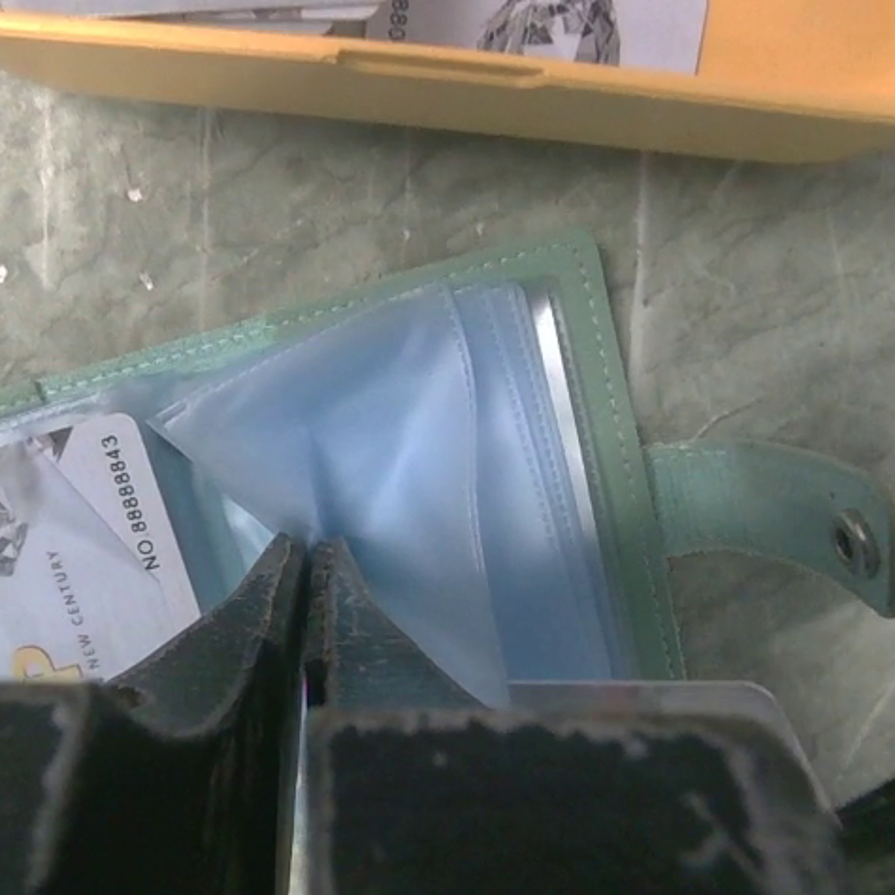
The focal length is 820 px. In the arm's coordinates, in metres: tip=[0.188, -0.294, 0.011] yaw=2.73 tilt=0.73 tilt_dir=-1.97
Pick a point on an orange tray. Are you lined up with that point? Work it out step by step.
Orange tray: at (856, 66)
Going straight down, the gripper lands at: (314, 543)
Error right in the image ≈ 0.088 m
Error up in the image ≈ 0.083 m
Image right, in the arm's axes = (cos(yaw), sin(yaw)) = (cos(2.73), sin(2.73)) = (-0.916, 0.400)
Image up, in the arm's axes = (-sin(yaw), cos(yaw)) = (-0.400, -0.916)
Move = error right × image right + error up × image up = 0.088 × (-0.916, 0.400) + 0.083 × (-0.400, -0.916) = (-0.114, -0.041) m
Goal = tip + move = (0.188, -0.294) + (-0.114, -0.041) = (0.074, -0.335) m
Distance to move = √((-0.114)² + (-0.041)²) = 0.121 m
Lined up (within 0.02 m)? 0.121 ≥ 0.02, so no
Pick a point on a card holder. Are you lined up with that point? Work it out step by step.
Card holder: at (311, 404)
Going straight down, the gripper lands at: (314, 543)
Error right in the image ≈ 0.000 m
Error up in the image ≈ 0.027 m
Image right, in the arm's axes = (cos(yaw), sin(yaw)) = (cos(2.73), sin(2.73)) = (-0.916, 0.400)
Image up, in the arm's axes = (-sin(yaw), cos(yaw)) = (-0.400, -0.916)
Move = error right × image right + error up × image up = 0.000 × (-0.916, 0.400) + 0.027 × (-0.400, -0.916) = (-0.011, -0.025) m
Goal = tip + move = (0.188, -0.294) + (-0.011, -0.025) = (0.177, -0.319) m
Distance to move = √((-0.011)² + (-0.025)²) = 0.027 m
Lined up (within 0.02 m)? 0.027 ≥ 0.02, so no
